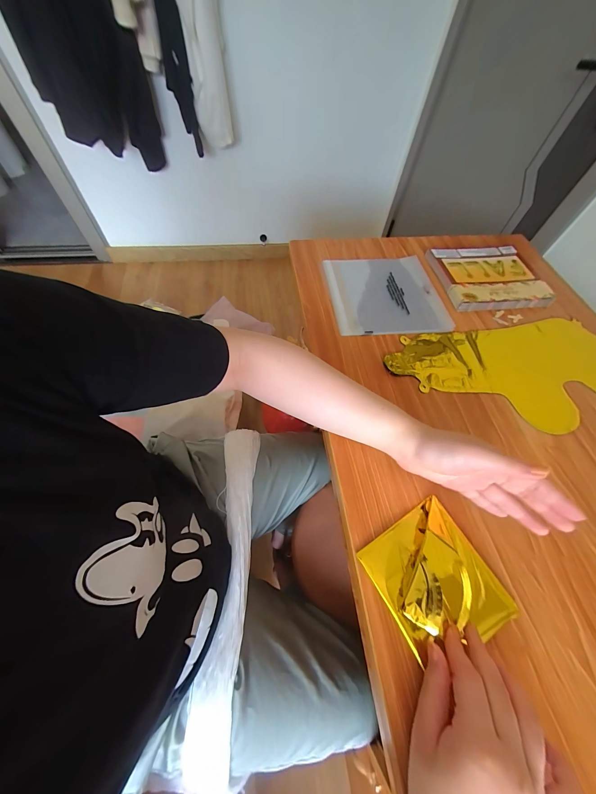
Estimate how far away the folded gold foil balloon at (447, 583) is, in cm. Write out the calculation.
Endpoints: (396, 522), (486, 641)
Real size ~ 15.3 cm
Size in the image = sqrt((486 - 396)**2 + (641 - 522)**2) = 149 px
Focal length ~ 270 px
Distance from the camera = focal length * real size / size in the image = 270 * 15.3 / 149 = 27.7 cm
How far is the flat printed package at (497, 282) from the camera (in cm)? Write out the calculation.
Endpoints: (426, 252), (553, 298)
Real size ~ 26.2 cm
Size in the image = sqrt((553 - 426)**2 + (298 - 252)**2) = 135 px
Distance from the camera = focal length * real size / size in the image = 270 * 26.2 / 135 = 52.4 cm
